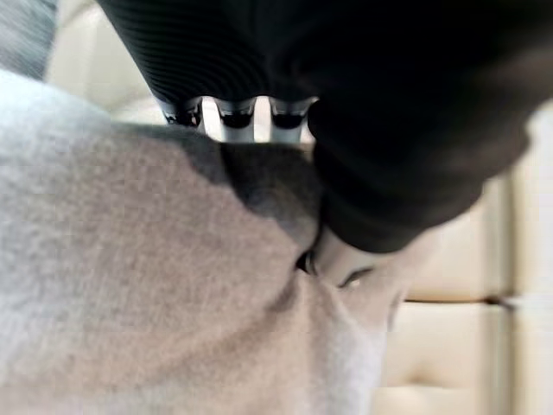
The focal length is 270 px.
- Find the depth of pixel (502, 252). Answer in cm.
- approx. 77.6 cm
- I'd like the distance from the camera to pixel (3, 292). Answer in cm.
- approx. 7.5 cm
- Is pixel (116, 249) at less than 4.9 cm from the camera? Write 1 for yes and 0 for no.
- 0
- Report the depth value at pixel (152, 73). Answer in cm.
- approx. 8.1 cm
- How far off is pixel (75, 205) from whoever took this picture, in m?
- approx. 0.083 m
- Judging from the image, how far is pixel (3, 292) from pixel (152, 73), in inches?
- approx. 3.0 in
